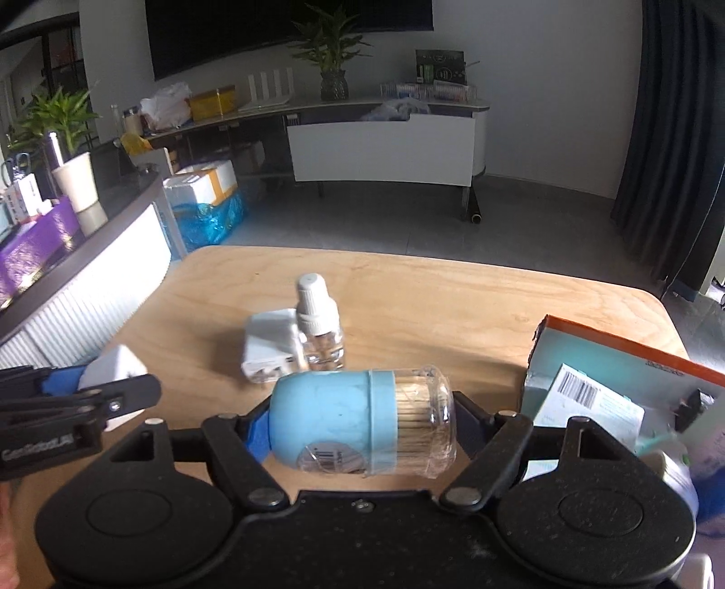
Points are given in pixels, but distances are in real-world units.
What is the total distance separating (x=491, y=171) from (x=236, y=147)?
1114 mm

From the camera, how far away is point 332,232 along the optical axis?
1158 millimetres

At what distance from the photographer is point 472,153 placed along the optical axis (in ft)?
2.967

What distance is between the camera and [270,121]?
1.313 m

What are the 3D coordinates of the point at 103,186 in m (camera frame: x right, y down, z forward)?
(-0.554, -0.282, 0.520)

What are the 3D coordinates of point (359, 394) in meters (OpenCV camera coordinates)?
(-0.002, 0.024, 0.108)

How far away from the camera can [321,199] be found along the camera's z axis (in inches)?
54.18

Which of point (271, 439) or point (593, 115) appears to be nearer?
point (271, 439)

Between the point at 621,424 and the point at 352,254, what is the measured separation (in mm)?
291

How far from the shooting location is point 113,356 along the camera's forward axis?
0.155 meters

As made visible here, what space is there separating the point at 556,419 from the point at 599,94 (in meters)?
1.478

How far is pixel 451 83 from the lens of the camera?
101.3cm

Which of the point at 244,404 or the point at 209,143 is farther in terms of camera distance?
the point at 209,143

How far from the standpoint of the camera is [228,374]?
244 mm

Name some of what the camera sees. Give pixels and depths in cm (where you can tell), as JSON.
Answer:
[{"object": "pale-blue-capped clear plastic jar", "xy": [362, 419]}, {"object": "wooden bench", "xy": [453, 317], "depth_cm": 27.5}]

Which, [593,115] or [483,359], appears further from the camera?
[593,115]

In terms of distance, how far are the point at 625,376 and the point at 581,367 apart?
0.037m

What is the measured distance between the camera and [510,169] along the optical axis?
4.232 feet
